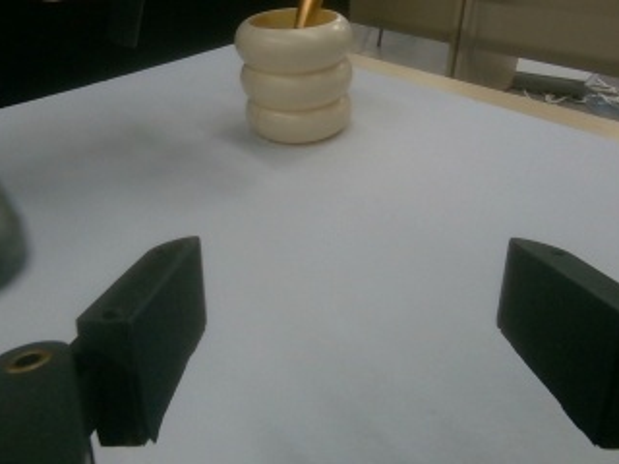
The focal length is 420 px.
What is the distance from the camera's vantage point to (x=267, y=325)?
23.3 centimetres

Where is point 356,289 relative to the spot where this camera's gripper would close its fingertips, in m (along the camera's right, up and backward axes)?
(0.018, -0.027, -0.138)

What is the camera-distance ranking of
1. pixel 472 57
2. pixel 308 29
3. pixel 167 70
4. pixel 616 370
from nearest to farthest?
pixel 616 370
pixel 308 29
pixel 167 70
pixel 472 57

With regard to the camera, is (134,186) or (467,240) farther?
(134,186)

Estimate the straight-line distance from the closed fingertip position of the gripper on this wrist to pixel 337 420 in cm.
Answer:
11.0

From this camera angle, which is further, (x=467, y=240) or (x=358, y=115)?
(x=358, y=115)

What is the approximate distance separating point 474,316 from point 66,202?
0.312 metres

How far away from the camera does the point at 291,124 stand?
37.5 cm

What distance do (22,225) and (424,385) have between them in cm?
29.4

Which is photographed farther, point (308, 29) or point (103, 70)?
point (103, 70)

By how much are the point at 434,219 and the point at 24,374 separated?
0.273 meters

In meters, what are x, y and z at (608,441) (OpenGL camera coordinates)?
(0.054, -0.038, -0.075)

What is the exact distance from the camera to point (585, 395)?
7.8cm

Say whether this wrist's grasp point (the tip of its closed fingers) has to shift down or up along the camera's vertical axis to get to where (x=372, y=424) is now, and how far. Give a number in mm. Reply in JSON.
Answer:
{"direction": "down", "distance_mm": 79}

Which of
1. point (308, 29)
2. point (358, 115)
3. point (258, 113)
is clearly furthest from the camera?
point (358, 115)

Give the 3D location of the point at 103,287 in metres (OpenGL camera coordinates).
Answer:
(-0.127, -0.034, -0.260)

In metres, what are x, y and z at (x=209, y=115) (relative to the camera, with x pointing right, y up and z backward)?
(-0.107, 0.126, -0.453)

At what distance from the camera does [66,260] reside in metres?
0.282

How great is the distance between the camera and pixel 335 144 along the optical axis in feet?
1.280

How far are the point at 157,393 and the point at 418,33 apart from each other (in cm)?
199.3

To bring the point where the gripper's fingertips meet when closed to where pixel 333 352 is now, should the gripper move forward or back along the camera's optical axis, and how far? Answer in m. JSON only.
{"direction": "forward", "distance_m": 0.104}

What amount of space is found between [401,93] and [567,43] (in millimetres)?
1353

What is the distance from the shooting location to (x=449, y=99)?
0.458 meters

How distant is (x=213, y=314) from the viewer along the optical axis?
0.240 m

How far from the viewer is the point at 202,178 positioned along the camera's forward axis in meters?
0.353

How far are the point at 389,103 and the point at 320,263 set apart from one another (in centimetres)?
26.0

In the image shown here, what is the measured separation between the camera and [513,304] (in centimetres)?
10.2
